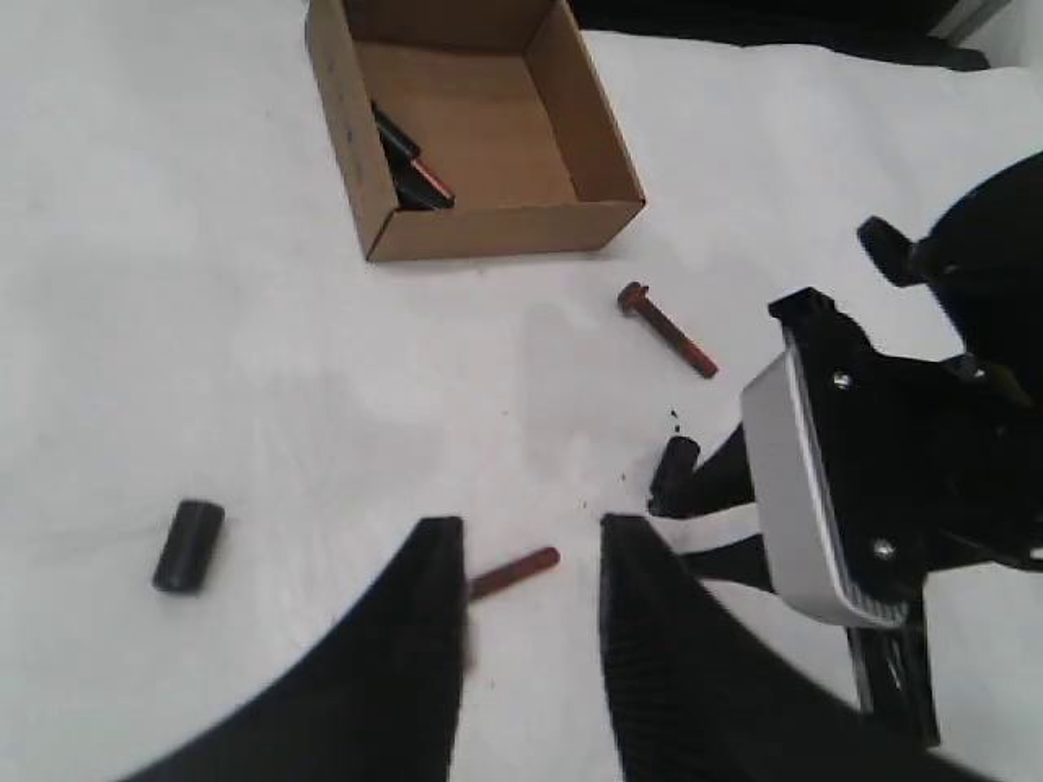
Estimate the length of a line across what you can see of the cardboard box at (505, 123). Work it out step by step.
True size: about 15.9 cm
Edges: (329, 132), (616, 118)
Size in pixels = sqrt((616 - 329)^2 + (132 - 118)^2) = 287 px
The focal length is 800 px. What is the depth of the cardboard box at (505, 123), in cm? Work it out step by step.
Depth = focal length * true size / size in pixels = 800 * 15.9 / 287 = 44.3 cm
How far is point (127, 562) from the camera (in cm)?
30.8
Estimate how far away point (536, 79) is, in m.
0.51
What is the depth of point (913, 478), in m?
0.22
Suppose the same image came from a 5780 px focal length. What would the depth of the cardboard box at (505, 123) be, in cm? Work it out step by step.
Depth = focal length * true size / size in pixels = 5780 * 15.9 / 287 = 320.2 cm
